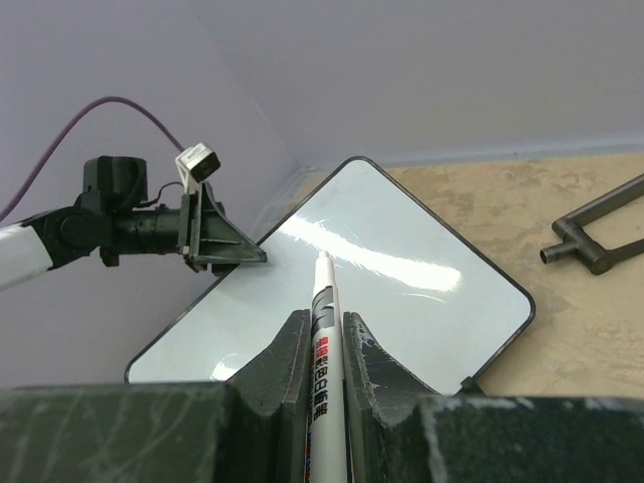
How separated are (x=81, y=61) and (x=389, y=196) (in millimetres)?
573

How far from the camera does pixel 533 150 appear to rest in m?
0.701

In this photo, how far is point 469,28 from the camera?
24.22 inches

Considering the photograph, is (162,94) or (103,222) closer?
(103,222)

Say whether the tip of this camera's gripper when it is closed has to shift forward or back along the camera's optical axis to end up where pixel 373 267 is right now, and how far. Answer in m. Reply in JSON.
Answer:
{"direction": "forward", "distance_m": 0.374}

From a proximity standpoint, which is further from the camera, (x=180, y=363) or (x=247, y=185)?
(x=247, y=185)

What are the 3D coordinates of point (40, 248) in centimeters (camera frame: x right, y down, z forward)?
(-28.9, 0.7, 45.4)

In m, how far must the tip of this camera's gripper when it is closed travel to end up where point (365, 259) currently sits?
0.383

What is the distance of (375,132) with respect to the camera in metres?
0.868

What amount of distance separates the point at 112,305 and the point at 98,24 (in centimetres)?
48.4

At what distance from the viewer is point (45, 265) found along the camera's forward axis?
18.05 inches

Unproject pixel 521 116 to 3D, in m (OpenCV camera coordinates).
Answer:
(0.314, -0.197, 0.676)

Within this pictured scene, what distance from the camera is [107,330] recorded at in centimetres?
78.7

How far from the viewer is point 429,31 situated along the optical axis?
0.650 meters

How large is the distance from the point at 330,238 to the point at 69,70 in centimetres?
53.4

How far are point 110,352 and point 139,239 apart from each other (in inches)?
14.46

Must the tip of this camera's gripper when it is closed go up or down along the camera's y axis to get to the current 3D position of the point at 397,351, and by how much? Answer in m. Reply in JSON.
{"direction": "down", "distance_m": 0.095}

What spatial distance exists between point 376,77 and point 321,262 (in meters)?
0.669

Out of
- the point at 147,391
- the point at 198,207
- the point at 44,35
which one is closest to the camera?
the point at 147,391

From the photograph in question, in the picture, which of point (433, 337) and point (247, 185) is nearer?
point (433, 337)

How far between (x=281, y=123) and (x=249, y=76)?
0.120 meters

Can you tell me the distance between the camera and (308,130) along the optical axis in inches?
38.19

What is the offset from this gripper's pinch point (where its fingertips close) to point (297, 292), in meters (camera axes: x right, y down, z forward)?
(-0.032, 0.033, 0.382)

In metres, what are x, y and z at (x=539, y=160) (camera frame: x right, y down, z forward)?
(0.342, -0.127, 0.674)

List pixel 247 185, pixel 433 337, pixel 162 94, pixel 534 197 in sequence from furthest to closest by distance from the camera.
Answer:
1. pixel 247 185
2. pixel 162 94
3. pixel 534 197
4. pixel 433 337

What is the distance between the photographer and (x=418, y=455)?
0.101 ft

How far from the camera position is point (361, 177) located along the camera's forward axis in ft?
1.850
